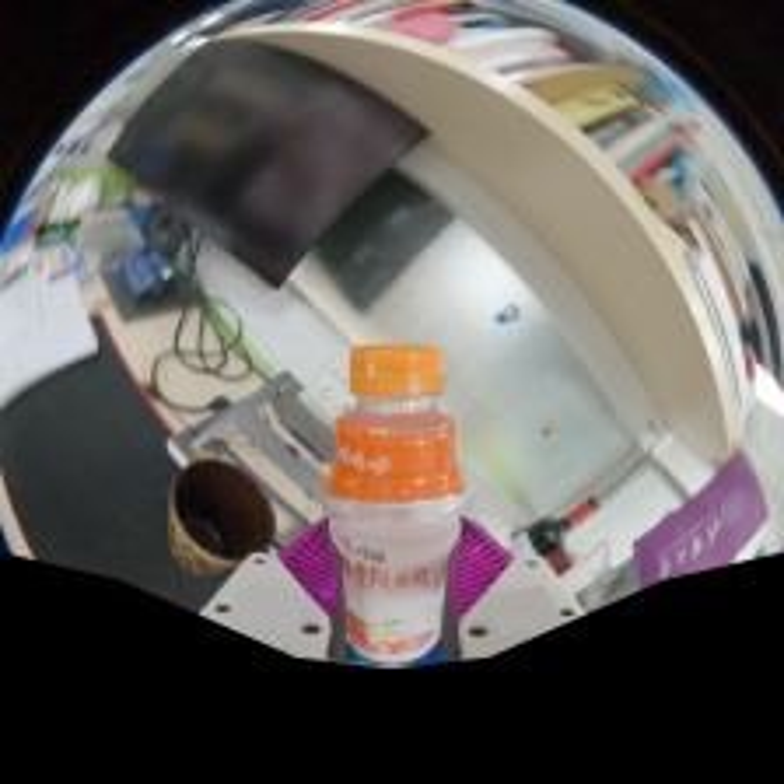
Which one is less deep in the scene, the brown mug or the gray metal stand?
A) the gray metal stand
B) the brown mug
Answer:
B) the brown mug
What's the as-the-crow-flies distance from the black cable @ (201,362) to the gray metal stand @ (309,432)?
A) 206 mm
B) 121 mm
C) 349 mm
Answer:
A) 206 mm
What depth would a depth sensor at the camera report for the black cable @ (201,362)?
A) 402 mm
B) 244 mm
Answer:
A) 402 mm
